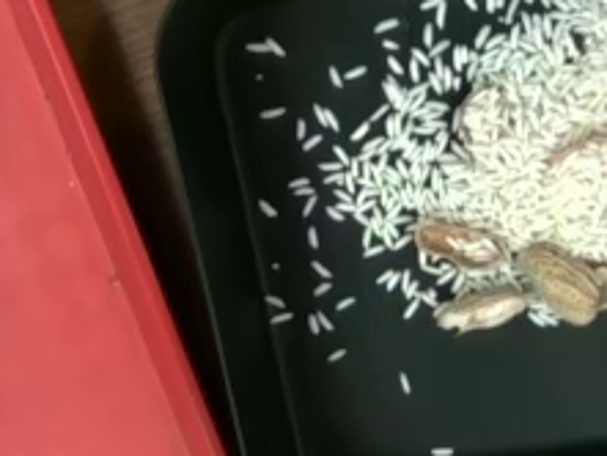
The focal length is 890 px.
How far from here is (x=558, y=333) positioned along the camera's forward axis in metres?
0.27

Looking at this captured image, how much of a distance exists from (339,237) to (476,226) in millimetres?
39

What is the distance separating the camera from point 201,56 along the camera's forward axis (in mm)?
254

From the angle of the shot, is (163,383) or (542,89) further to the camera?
(163,383)

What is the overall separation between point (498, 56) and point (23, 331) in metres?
0.17

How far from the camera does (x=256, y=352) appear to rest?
270 mm

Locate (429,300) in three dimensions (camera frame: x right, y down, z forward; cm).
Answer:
(3.7, 2.2, 27.3)

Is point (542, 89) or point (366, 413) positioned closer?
point (542, 89)

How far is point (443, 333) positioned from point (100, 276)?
0.352 feet

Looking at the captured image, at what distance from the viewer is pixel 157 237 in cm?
27.5

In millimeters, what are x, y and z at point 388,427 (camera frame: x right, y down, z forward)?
(26, 63, 282)

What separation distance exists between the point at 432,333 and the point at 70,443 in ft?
0.41

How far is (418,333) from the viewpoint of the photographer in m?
0.28

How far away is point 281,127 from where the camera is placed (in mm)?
265

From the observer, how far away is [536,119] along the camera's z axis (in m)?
0.26

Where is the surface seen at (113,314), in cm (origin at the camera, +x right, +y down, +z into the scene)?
(-6.1, 2.8, 27.9)

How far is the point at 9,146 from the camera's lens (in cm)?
27.0

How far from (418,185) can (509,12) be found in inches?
2.05

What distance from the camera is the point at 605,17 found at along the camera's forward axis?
0.835ft

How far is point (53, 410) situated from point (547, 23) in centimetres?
19.0
